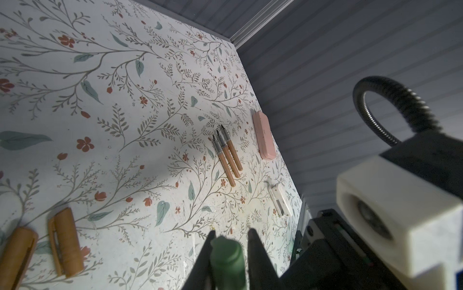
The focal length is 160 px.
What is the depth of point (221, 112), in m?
0.442
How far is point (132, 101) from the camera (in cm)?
25.3
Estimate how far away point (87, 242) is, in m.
0.168
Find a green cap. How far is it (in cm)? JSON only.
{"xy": [227, 259], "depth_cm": 6.7}
